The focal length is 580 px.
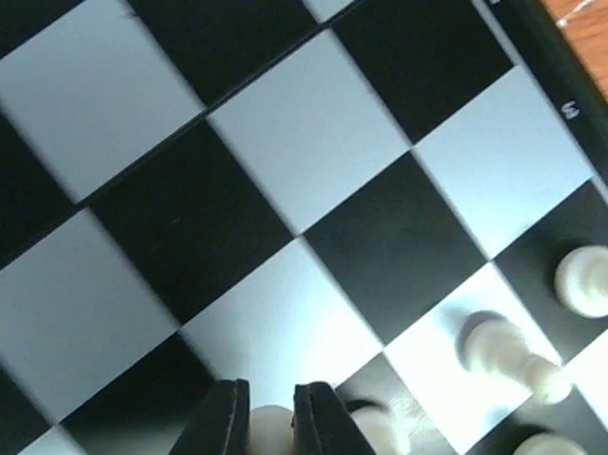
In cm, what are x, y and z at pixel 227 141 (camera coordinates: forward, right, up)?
(11.9, -1.6, 1.8)

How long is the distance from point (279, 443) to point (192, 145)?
60 millimetres

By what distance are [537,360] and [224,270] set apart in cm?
6.4

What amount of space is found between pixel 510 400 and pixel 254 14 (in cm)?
10.3

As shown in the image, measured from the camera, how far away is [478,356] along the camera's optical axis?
0.424ft

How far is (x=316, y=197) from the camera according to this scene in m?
0.124

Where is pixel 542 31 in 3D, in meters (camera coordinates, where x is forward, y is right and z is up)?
(0.133, 0.054, 0.044)

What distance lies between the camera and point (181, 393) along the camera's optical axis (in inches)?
4.74

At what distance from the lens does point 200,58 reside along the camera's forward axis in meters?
0.117

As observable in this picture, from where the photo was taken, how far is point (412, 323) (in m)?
0.130

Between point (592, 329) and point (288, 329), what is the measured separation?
72mm

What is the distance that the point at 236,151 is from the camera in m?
0.120

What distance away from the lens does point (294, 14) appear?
120mm

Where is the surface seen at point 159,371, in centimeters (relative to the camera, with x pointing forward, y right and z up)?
(11.9, -3.0, -3.0)

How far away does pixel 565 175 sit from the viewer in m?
0.136

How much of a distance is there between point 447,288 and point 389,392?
26 mm

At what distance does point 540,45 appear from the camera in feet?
0.436

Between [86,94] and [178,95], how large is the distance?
0.72 inches
